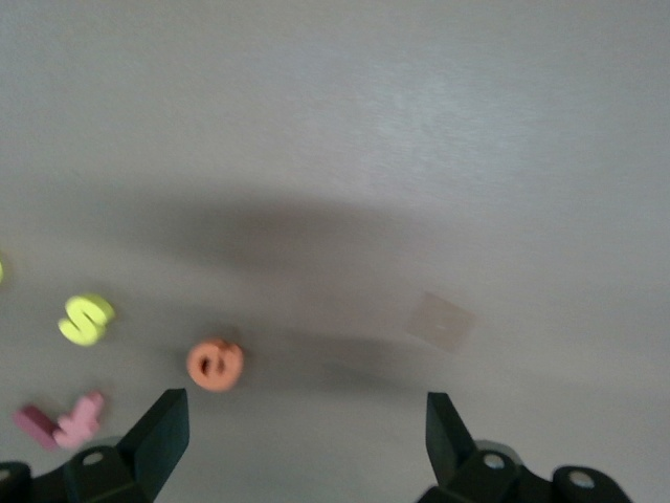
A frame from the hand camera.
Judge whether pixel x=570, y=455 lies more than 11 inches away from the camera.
no
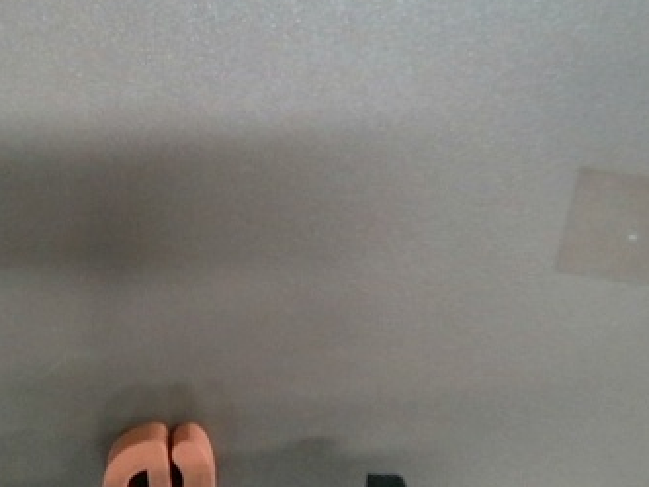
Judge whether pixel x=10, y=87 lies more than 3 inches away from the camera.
yes
